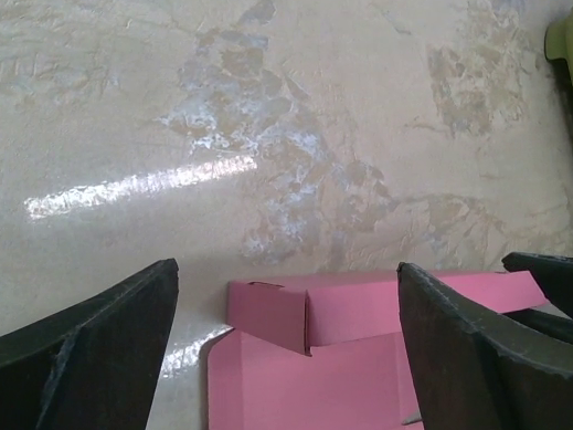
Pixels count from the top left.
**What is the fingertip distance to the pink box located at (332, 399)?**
154 mm from the fingertips.

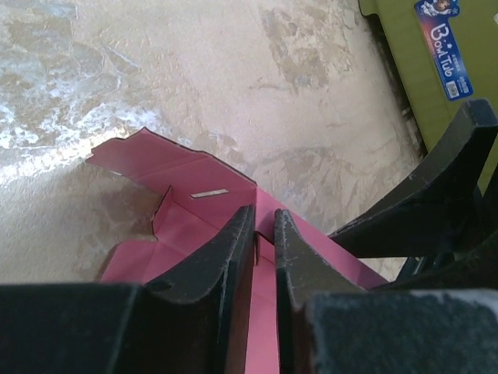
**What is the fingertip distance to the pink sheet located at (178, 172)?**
48 mm from the fingertips.

